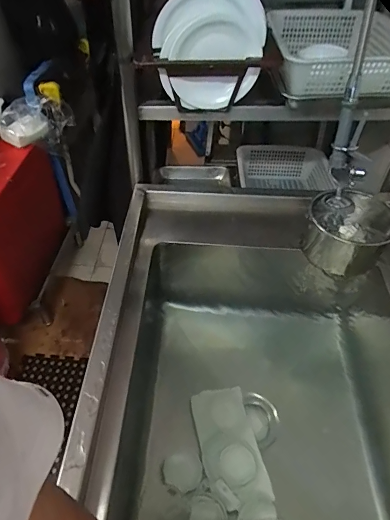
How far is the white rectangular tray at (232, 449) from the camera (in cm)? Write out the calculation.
Opposite edges: (201, 392), (239, 512)
Real size ≈ 27.6 cm
Size in pixels = √((239 - 201)² + (512 - 392)²) = 126 px
Focal length ≈ 370 px
Depth = focal length × real size / size in pixels = 370 × 27.6 / 126 = 81.0 cm
